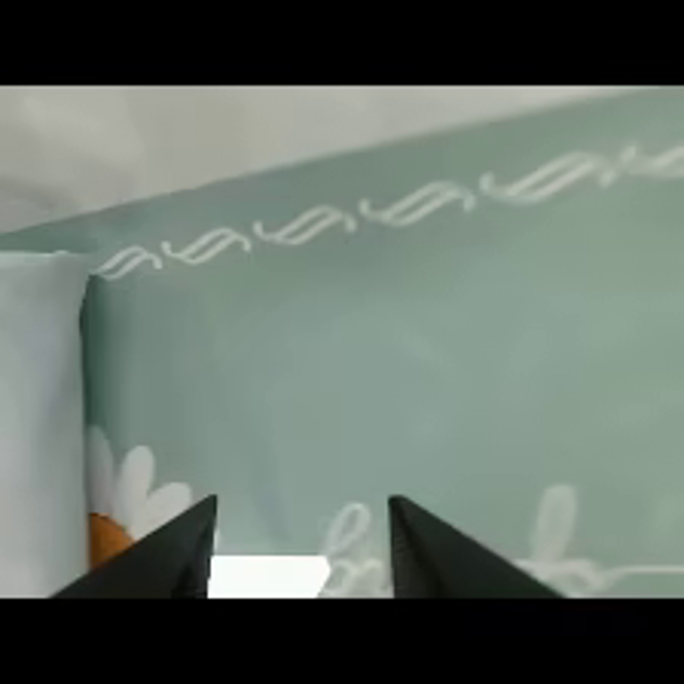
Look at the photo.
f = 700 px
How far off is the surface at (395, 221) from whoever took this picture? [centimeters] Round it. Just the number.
21
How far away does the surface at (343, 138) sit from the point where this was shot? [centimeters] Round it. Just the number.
20
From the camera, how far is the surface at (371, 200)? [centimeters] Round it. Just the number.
21
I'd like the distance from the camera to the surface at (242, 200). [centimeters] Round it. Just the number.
22
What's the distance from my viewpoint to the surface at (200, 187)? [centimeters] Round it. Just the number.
23
